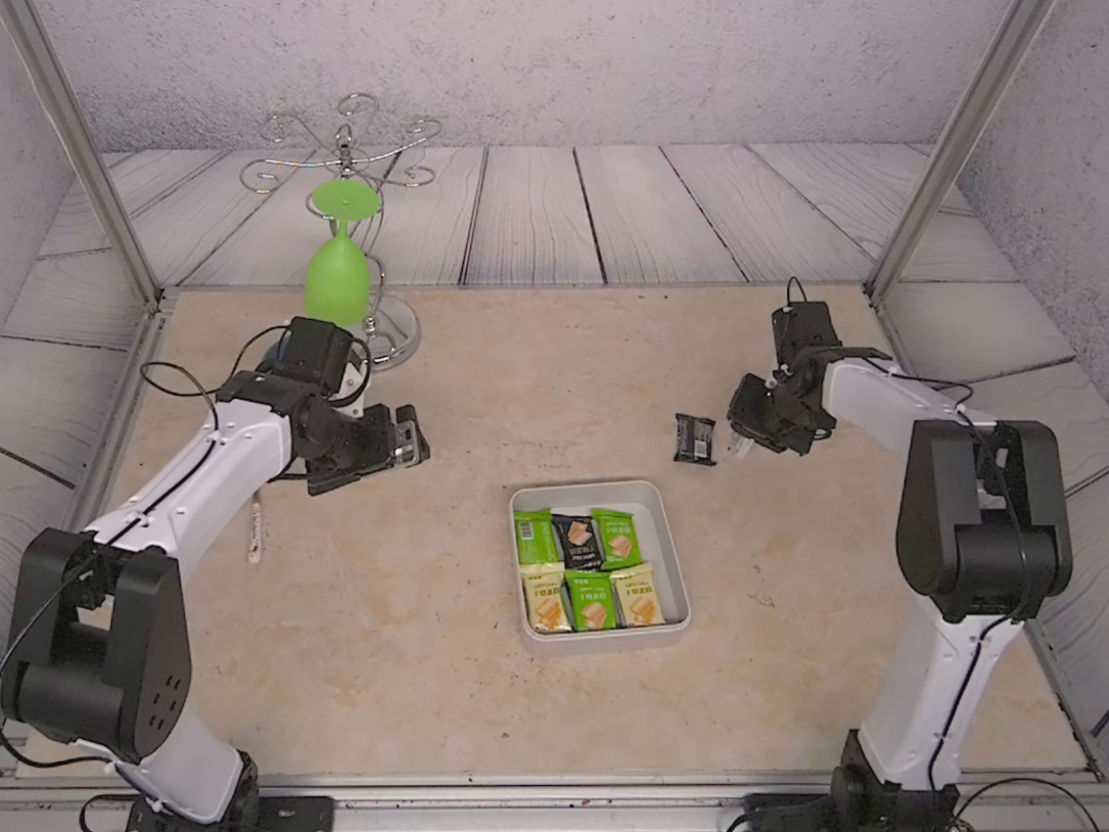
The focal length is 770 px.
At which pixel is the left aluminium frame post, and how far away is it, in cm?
(67, 108), 100.2 cm
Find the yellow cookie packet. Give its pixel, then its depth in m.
(544, 586), 0.885 m
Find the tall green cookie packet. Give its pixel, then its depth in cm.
(539, 544), 92.0 cm
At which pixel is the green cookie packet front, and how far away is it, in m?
(593, 594), 0.881 m
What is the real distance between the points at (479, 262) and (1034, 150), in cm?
74.2
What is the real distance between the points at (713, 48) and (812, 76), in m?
0.14
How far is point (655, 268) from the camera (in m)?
1.25
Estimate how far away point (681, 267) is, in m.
1.26
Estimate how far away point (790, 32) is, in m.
0.96
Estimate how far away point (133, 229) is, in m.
1.18
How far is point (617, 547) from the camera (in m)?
0.93
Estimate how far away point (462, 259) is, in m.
1.24
